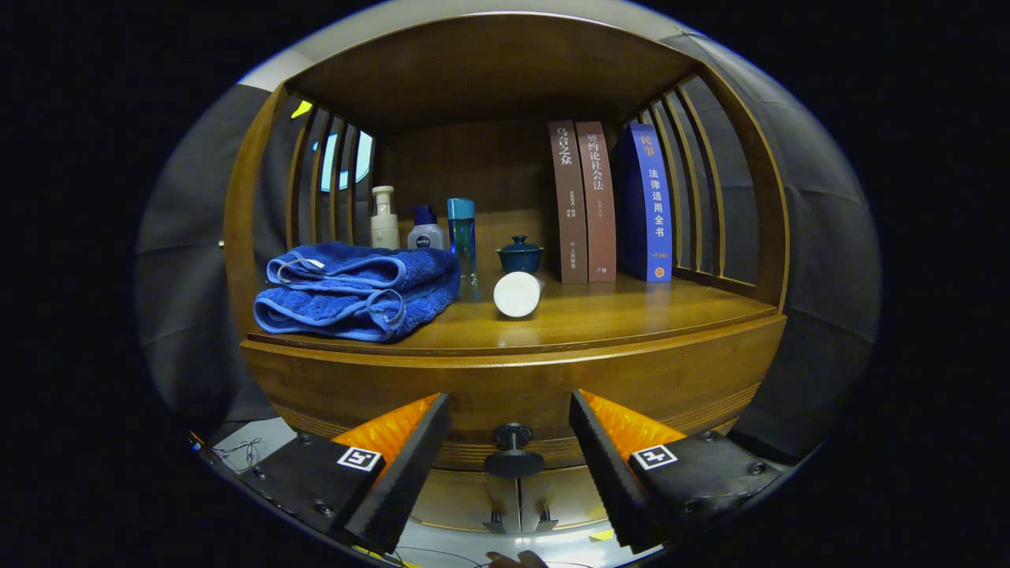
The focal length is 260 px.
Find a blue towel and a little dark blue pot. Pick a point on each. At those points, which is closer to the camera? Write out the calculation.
Blue towel: at (359, 293), depth: about 16.6 cm
Little dark blue pot: at (521, 255), depth: about 36.5 cm
Depths: 16.6 < 36.5
Closer to the camera: blue towel
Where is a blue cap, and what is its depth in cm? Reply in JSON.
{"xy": [461, 206], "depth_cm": 34.3}
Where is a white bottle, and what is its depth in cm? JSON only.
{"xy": [383, 219], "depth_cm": 34.6}
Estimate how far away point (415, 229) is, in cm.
37.3
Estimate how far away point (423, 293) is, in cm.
21.6
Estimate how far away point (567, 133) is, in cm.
27.7
